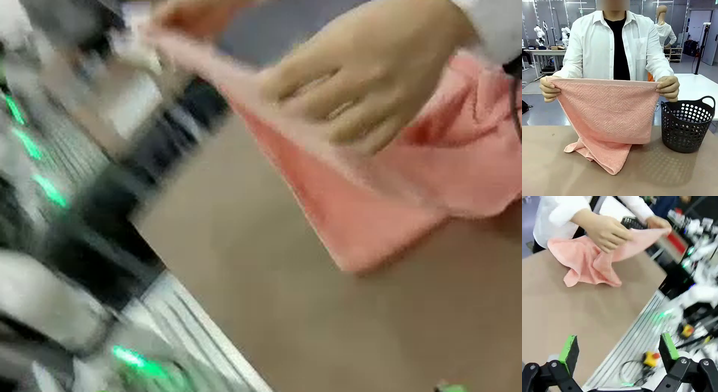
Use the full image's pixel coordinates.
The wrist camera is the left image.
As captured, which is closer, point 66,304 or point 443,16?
point 443,16

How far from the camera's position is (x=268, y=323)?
2.604ft

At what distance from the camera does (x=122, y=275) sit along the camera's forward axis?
251.4cm

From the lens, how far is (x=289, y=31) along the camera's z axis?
333.9 centimetres

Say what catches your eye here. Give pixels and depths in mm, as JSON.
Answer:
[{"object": "towel", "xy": [437, 174], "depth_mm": 731}]

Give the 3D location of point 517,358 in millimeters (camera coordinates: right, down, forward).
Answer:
(287, 175, 539)

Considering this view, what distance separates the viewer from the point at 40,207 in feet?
6.677

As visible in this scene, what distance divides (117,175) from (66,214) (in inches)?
9.89

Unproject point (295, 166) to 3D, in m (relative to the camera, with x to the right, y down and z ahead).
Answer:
(0.052, -0.044, 0.814)

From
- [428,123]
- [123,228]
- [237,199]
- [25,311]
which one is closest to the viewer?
[428,123]

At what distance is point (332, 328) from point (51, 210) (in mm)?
1598

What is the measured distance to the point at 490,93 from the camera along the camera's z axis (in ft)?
2.454

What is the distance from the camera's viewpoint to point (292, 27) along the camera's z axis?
337.0 cm

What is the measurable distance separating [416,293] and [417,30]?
0.387 m

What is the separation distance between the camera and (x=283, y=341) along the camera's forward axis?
2.475ft

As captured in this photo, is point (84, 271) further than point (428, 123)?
Yes

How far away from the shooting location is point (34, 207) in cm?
204.3

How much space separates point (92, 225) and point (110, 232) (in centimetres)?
14.9
